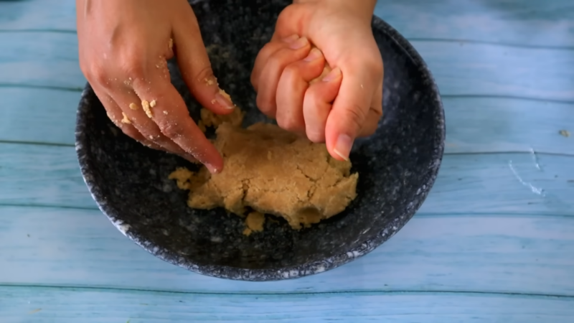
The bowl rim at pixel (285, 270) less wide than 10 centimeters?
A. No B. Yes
A.
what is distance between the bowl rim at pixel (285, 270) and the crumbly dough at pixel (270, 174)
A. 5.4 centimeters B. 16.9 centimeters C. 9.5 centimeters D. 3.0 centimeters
C.
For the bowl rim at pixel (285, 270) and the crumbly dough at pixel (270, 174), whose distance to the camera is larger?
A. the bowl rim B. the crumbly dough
B.
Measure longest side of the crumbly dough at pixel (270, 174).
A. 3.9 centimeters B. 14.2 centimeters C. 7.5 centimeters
B.
